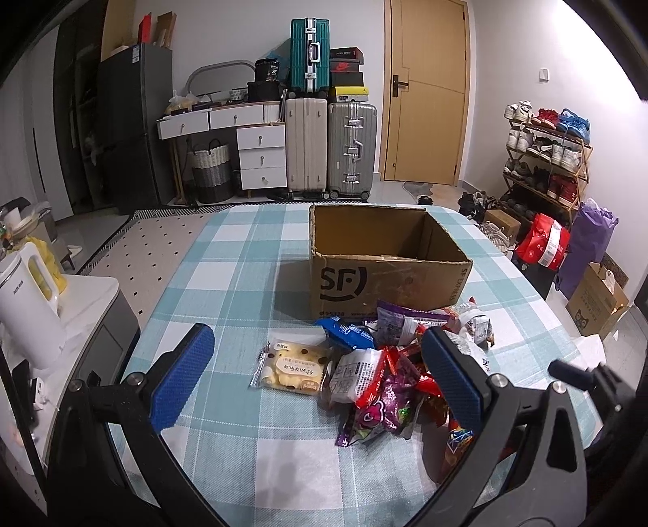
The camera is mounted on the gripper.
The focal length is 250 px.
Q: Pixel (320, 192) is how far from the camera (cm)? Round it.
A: 253cm
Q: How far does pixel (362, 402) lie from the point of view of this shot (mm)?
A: 229mm
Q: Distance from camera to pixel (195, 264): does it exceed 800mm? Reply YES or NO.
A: NO
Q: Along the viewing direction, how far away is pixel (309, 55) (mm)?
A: 1790mm
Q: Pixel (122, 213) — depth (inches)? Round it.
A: 82in
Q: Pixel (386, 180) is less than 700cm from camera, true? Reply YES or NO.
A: YES
